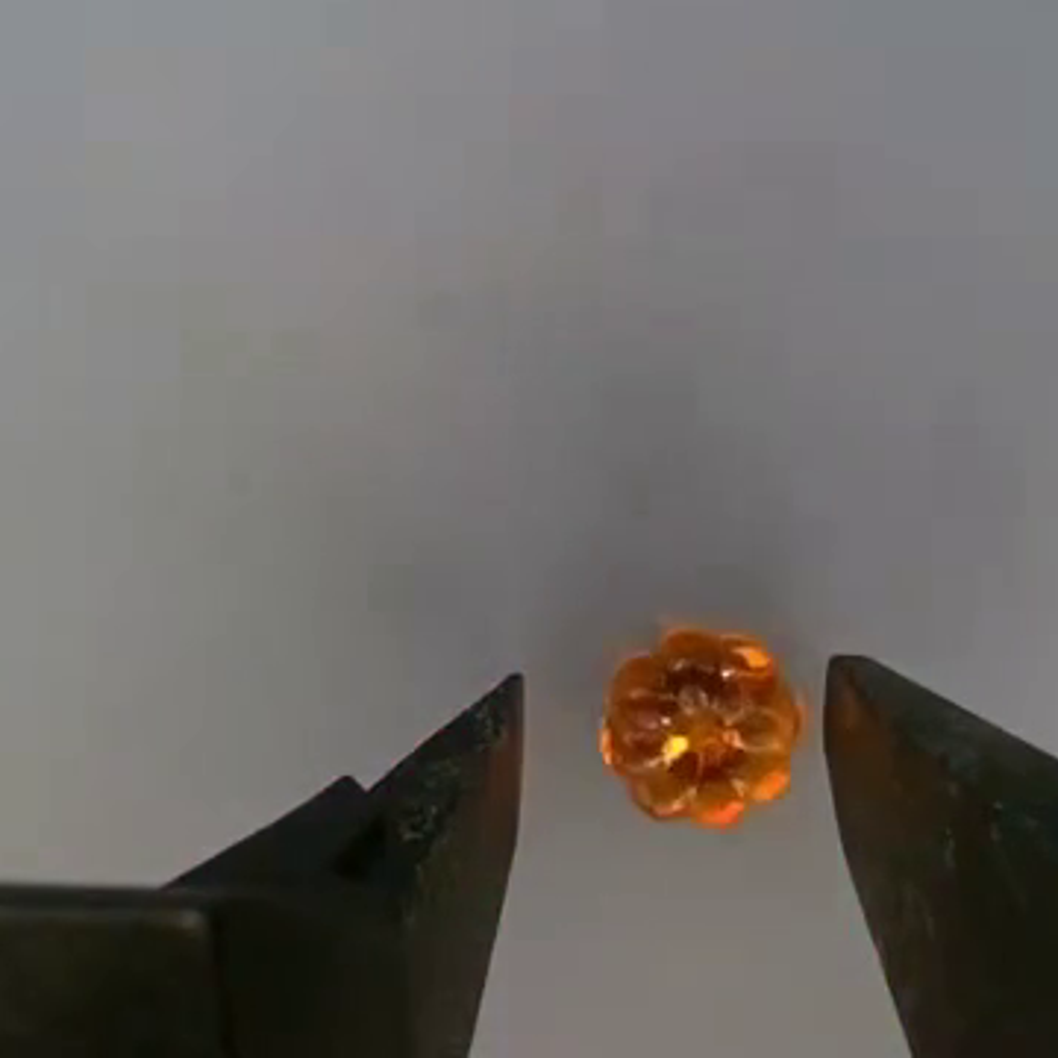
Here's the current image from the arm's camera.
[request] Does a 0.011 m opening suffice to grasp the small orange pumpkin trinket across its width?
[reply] no
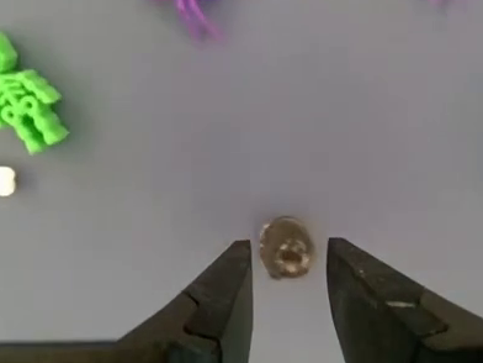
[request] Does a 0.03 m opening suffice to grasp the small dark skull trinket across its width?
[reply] yes
